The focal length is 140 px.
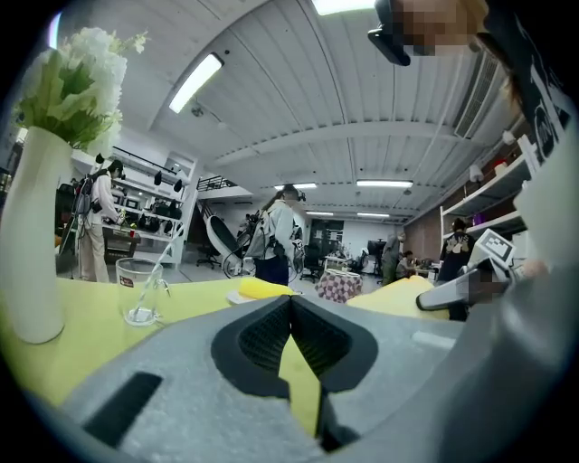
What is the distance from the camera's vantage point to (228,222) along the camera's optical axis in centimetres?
492.5

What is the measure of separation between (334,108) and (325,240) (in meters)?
4.22

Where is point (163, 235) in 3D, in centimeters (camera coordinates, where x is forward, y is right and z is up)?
(219.6, -256.2, -15.6)

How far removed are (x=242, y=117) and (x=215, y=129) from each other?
0.72 metres

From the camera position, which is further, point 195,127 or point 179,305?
point 195,127

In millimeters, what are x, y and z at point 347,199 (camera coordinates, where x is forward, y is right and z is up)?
(4631, 2096, 1027)

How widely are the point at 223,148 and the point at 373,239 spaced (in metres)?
5.70

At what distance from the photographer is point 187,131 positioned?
85.40 inches

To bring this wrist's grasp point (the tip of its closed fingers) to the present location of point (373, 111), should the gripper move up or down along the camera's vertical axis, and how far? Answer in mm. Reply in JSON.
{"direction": "up", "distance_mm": 1703}

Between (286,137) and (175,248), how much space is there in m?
3.43

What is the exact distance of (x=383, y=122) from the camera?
1.48 meters

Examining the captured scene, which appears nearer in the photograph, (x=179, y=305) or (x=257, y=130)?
(x=179, y=305)

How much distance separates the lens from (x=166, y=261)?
7.607 feet

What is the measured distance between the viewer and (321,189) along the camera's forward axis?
4.27 meters

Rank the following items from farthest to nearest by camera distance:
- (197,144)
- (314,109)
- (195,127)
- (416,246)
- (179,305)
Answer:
(416,246), (197,144), (195,127), (314,109), (179,305)

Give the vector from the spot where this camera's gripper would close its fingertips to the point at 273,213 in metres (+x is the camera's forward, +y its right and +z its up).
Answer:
(1.007, -0.138, 0.170)

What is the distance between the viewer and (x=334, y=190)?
13.694 feet

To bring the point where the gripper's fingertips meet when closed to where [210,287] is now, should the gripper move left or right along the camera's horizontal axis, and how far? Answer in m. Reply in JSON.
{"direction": "left", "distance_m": 0.246}

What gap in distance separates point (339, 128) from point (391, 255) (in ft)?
10.11

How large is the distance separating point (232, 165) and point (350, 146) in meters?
3.04

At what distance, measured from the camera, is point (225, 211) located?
16.478 ft

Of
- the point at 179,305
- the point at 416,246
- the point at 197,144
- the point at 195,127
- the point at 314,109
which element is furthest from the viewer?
the point at 416,246

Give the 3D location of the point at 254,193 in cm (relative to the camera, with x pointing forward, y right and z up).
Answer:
(473.9, -124.4, 125.4)

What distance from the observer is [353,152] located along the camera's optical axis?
2370mm

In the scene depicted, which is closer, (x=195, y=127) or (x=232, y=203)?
(x=195, y=127)

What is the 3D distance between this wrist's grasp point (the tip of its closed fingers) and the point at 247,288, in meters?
0.30

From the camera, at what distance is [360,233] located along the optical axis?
16.197ft
